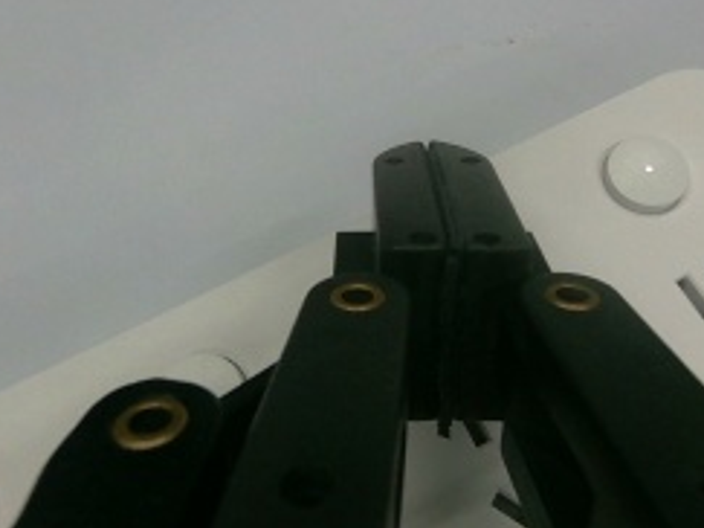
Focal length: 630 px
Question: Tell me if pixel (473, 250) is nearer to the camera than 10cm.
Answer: Yes

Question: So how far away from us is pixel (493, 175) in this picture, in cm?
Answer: 10.8cm

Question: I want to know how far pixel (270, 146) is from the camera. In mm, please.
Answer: 159mm

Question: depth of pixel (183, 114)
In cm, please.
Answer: 16.5cm

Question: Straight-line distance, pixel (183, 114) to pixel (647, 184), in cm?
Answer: 11.5cm

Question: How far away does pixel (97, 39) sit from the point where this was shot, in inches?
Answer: 7.0in

